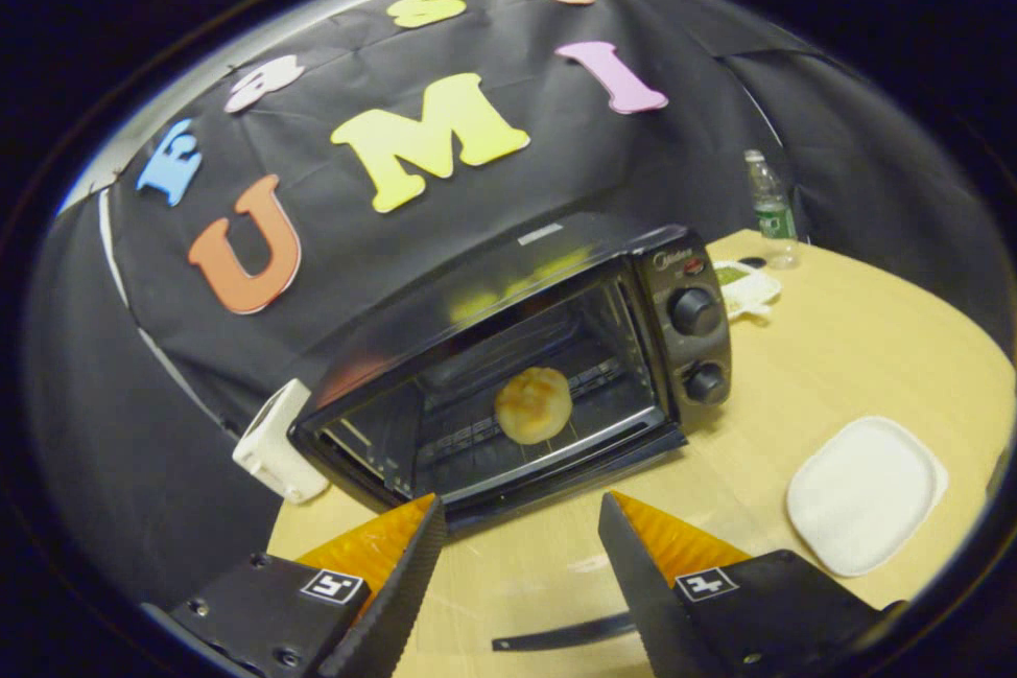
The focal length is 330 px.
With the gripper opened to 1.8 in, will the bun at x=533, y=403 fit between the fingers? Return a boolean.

False

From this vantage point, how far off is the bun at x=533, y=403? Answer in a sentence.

In this image, the depth of the bun at x=533, y=403 is roughly 32.9 cm.

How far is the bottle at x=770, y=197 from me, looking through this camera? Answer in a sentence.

The bottle at x=770, y=197 appears at a camera distance of 32.2 cm.

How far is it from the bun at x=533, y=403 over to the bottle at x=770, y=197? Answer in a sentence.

The vector from the bun at x=533, y=403 to the bottle at x=770, y=197 has a length of 49.4 cm.

